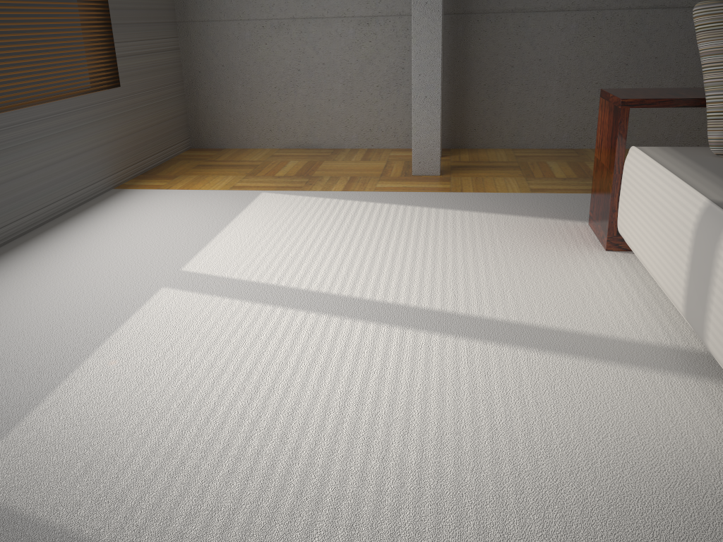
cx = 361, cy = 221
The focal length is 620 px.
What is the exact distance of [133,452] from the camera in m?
1.67

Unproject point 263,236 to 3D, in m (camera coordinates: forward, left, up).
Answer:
(3.30, 0.52, -0.08)

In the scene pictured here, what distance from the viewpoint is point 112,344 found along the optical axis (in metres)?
2.23

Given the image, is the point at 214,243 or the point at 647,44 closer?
the point at 214,243

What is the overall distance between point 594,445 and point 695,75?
165 inches

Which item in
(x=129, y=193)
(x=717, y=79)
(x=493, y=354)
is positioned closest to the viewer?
(x=493, y=354)

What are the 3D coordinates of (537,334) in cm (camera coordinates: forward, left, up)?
(222, -63, -40)

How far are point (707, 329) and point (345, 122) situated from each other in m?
3.87

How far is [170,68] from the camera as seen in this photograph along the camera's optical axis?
5198 mm

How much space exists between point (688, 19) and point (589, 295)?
331 cm

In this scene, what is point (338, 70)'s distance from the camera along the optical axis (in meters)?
5.24

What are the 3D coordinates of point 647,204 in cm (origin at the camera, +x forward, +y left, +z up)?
(245, -112, 7)

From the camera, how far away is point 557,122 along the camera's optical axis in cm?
513

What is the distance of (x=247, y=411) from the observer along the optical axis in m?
1.83

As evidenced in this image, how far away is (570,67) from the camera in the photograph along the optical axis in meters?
4.99

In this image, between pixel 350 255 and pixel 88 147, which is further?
pixel 88 147

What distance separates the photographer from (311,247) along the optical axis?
3126 millimetres

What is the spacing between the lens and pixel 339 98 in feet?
17.4

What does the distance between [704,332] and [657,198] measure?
606mm

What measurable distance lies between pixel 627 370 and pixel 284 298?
1.31 m

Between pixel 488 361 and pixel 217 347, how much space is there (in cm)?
94

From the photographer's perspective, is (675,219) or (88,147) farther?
(88,147)

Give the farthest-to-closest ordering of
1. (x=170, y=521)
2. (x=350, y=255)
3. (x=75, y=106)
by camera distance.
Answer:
(x=75, y=106), (x=350, y=255), (x=170, y=521)
